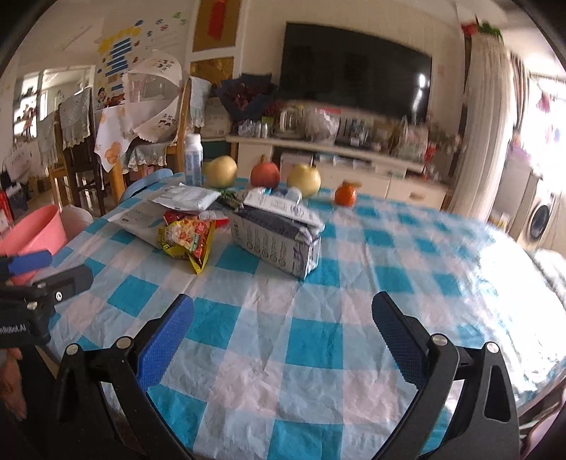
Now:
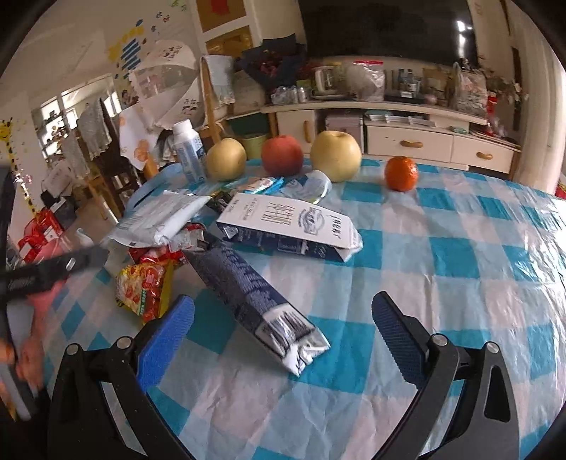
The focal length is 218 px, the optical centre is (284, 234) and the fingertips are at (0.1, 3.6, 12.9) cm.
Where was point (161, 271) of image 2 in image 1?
[208, 226]
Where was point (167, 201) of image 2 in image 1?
[191, 189]
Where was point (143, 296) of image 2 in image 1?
[195, 238]
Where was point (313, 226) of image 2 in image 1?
[298, 214]
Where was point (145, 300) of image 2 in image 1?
[197, 242]
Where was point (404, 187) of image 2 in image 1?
[347, 203]
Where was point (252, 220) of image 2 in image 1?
[265, 206]
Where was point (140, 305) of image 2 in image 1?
[193, 244]
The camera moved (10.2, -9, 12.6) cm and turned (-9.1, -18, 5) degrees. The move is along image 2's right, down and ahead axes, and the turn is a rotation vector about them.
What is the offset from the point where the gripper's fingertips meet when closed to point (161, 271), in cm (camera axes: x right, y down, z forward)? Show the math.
In image 1: (208, 226)
Lens distortion: too large to triangulate
Estimated depth ≈ 18.1 cm
Right of the camera ≈ -11.7 cm
Down from the camera ≈ 3.6 cm
Offset = (right, down, depth) - fingertips = (-11.7, 3.6, 18.1) - (0.1, 3.6, 12.9) = (-11.8, 0.0, 5.2) cm
Would the fingertips close on that exact spot? no
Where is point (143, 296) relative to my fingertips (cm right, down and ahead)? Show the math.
In image 1: (195, 238)
Lens distortion: too large to triangulate
Estimated depth ≈ 16.5 cm
Right of the camera ≈ -13.1 cm
Down from the camera ≈ 5.8 cm
Offset = (right, down, depth) - fingertips = (-13.1, 5.8, 16.5) - (0.1, 3.6, 12.9) = (-13.2, 2.2, 3.6) cm
Would the fingertips close on that exact spot? no
